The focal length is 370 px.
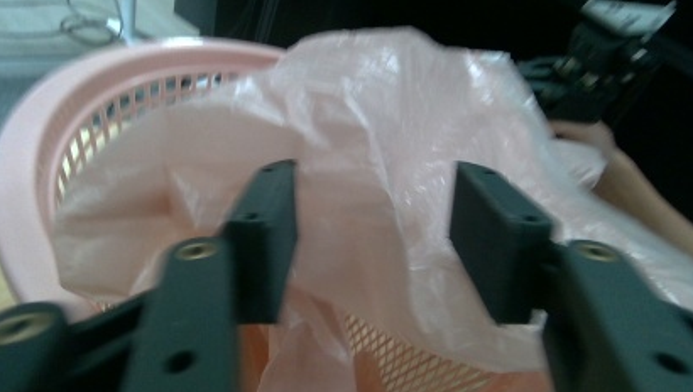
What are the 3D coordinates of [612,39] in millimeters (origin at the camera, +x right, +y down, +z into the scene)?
(212, -125, 286)

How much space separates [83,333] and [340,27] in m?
1.61

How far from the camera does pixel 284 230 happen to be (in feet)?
0.29

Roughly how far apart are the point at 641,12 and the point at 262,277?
37.3cm

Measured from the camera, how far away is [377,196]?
0.11 metres

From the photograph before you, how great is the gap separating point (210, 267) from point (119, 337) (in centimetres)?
2.0

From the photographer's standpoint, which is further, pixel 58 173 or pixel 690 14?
pixel 690 14

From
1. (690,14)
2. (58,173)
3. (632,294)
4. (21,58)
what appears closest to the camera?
(632,294)

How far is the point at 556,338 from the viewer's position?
0.232ft

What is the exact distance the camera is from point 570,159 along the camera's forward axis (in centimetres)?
32.8

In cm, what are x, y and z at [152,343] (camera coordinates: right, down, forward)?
(-2.8, 2.1, 5.3)

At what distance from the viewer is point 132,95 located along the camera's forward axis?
0.669ft

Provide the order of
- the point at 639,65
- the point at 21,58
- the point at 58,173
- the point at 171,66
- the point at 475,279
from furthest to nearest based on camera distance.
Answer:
1. the point at 21,58
2. the point at 639,65
3. the point at 171,66
4. the point at 58,173
5. the point at 475,279

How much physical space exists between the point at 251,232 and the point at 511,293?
58 mm

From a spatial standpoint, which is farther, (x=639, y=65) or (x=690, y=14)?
(x=690, y=14)

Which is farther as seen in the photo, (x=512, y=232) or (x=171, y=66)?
(x=171, y=66)

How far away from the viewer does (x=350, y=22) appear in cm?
148.1

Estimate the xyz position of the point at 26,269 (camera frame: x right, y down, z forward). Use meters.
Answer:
(-0.090, 0.021, 0.103)

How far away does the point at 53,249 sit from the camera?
109 mm

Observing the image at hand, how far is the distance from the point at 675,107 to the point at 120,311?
122.0 centimetres

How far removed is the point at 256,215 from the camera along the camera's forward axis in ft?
0.26

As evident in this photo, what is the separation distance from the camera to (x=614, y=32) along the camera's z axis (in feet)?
0.93

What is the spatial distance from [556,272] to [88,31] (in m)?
2.25
